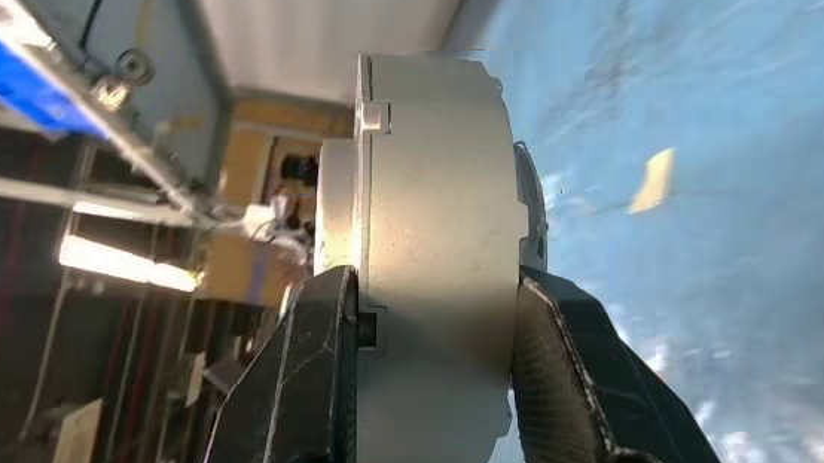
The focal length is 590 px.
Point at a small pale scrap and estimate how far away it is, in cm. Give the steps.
Location: (656, 186)
Edge pixels: (645, 210), (667, 149)
Size in the image = sqrt((667 - 645)^2 + (210 - 149)^2) = 65 px
Physical size: about 2.7 cm
Depth = focal length * physical size / size in the image = 590 * 2.7 / 65 = 24.5 cm
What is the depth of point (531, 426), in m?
0.083
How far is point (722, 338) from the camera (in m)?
0.192
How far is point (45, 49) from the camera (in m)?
0.469
